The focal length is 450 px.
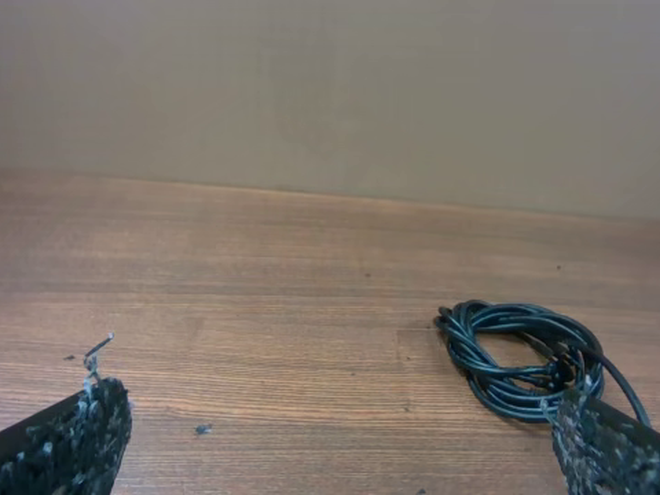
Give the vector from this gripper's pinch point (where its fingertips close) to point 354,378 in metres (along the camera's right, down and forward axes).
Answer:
(0.015, 0.064, 0.238)

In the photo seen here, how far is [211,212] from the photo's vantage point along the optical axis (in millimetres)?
547

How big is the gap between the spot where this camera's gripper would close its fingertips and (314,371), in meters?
0.248

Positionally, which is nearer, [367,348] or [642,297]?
[367,348]

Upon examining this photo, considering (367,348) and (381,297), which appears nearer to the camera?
(367,348)

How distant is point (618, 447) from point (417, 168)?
0.563 m

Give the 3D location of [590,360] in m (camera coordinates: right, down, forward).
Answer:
(0.191, 0.083, 0.316)

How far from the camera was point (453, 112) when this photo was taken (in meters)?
0.574

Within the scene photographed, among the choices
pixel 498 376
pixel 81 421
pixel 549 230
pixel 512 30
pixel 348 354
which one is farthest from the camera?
pixel 549 230

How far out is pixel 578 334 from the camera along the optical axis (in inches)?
13.36

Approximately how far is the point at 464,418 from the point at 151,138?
50.8 centimetres

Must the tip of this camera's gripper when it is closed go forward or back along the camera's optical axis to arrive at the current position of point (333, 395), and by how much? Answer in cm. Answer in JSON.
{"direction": "forward", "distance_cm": 22.2}

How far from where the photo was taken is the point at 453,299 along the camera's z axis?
43.2cm

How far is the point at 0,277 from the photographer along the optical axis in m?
0.404

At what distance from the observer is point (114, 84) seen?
0.560m

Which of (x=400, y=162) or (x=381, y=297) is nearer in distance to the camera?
(x=381, y=297)

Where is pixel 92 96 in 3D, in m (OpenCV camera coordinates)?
(-0.296, -0.189, 0.567)

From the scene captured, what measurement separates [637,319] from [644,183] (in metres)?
0.293

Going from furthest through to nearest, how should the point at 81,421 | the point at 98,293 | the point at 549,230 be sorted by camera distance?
1. the point at 549,230
2. the point at 98,293
3. the point at 81,421

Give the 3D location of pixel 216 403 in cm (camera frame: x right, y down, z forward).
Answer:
(-7.6, 10.5, 30.4)

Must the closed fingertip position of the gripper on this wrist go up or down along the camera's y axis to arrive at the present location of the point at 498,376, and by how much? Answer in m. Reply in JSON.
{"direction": "down", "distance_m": 0.059}

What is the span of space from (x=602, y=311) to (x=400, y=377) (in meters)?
0.244

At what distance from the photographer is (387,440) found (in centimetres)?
28.9

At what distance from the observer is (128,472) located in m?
0.258

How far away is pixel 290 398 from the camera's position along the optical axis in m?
0.313

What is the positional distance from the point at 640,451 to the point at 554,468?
0.257 metres

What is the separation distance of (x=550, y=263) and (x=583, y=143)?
7.94 inches
